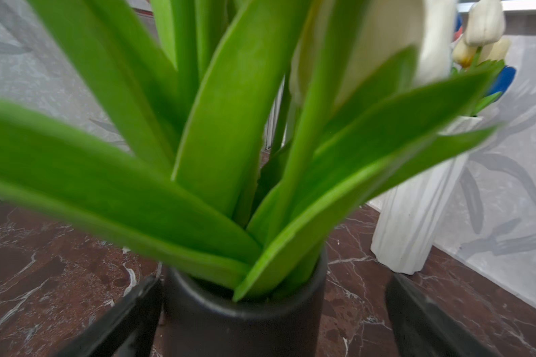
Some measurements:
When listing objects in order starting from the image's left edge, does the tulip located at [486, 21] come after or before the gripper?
after
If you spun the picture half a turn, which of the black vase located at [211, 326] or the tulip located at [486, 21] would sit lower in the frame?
the tulip
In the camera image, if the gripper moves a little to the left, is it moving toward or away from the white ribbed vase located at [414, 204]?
away from
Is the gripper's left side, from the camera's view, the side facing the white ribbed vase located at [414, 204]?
no
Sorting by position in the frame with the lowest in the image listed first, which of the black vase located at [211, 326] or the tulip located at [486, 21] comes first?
the black vase
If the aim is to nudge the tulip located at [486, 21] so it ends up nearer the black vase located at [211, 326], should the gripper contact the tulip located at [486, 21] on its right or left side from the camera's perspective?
right
